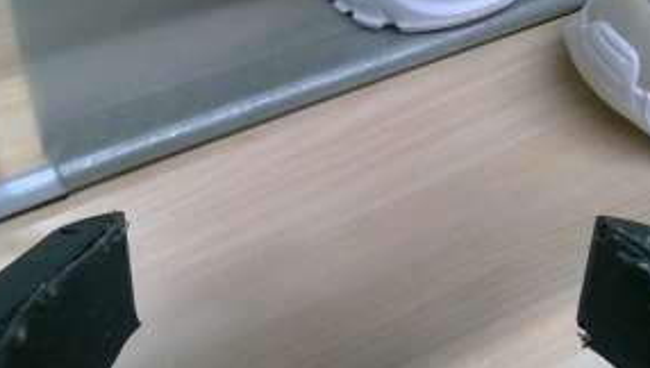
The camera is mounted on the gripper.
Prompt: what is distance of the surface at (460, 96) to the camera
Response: The z-distance from the camera to the surface at (460, 96) is 20.0 centimeters.

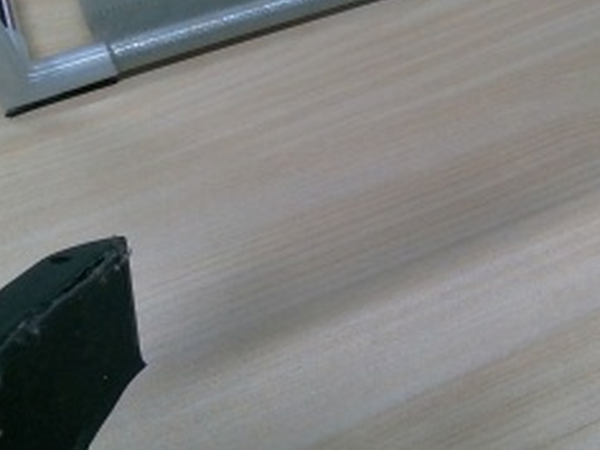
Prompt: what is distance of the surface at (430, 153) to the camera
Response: The z-distance from the camera to the surface at (430, 153) is 16.5 centimeters.

